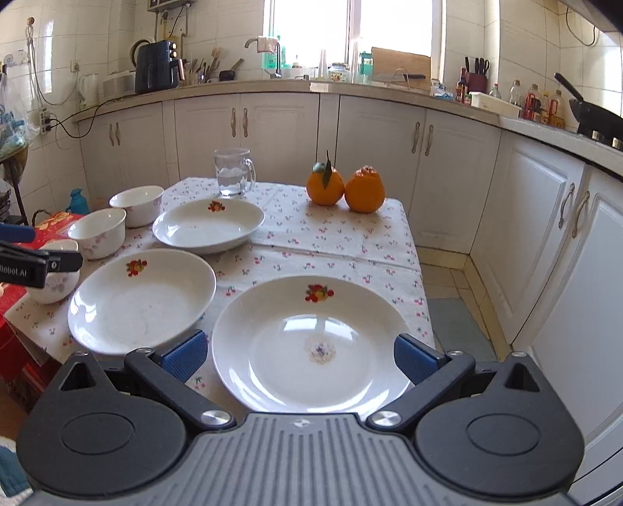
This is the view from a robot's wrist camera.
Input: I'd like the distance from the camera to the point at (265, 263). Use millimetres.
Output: 402
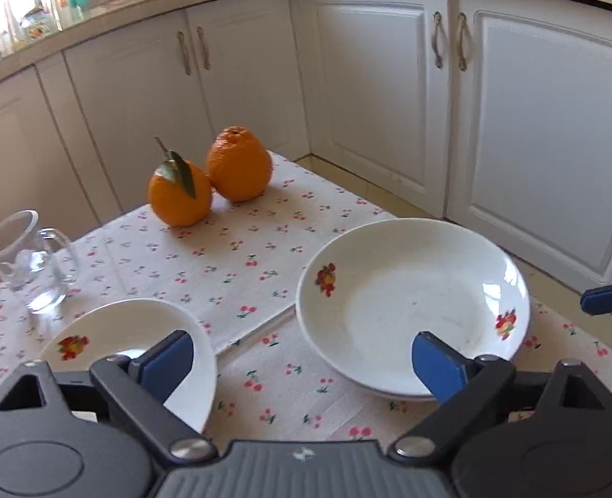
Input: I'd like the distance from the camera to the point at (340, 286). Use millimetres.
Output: 330
